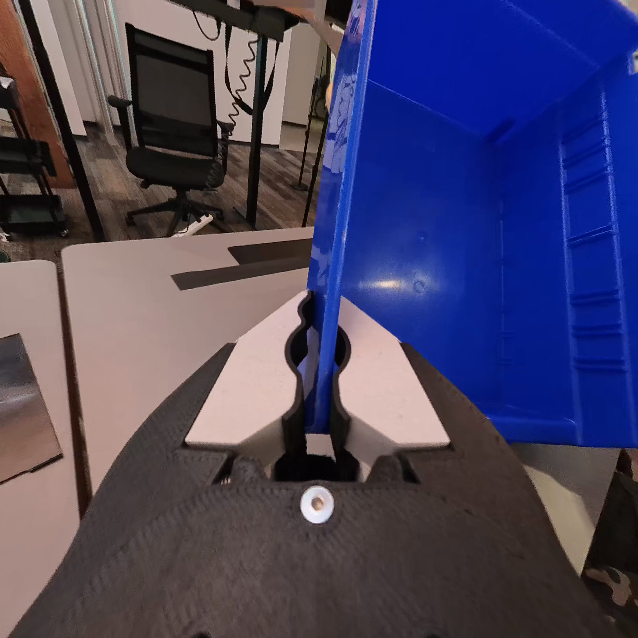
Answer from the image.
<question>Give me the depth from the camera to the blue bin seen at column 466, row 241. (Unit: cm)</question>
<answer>23.9</answer>
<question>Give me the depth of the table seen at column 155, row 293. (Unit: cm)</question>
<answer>43.5</answer>
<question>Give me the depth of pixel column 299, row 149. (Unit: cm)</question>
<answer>491.3</answer>
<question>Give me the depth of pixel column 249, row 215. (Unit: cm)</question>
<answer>220.6</answer>
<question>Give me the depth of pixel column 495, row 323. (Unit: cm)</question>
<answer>23.5</answer>
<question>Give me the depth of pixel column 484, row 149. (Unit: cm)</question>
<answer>26.1</answer>
